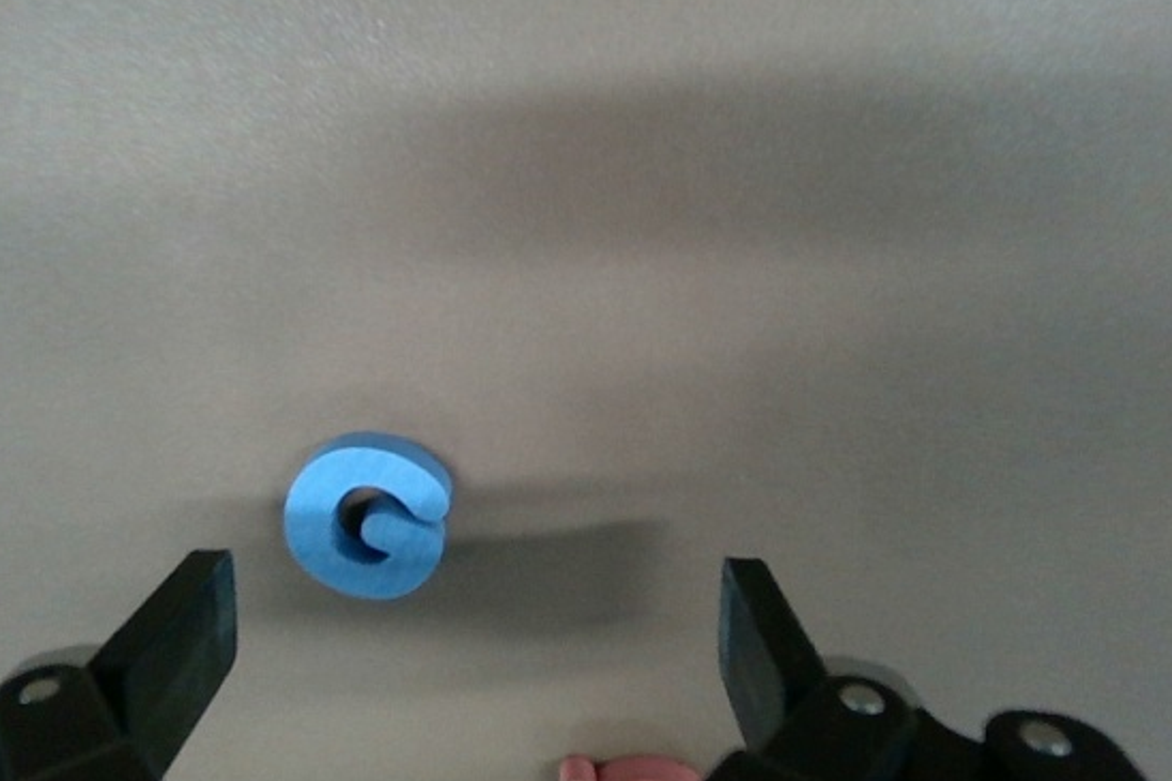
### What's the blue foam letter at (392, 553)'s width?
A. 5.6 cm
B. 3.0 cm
B

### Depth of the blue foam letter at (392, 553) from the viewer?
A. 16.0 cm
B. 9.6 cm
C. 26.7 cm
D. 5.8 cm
A

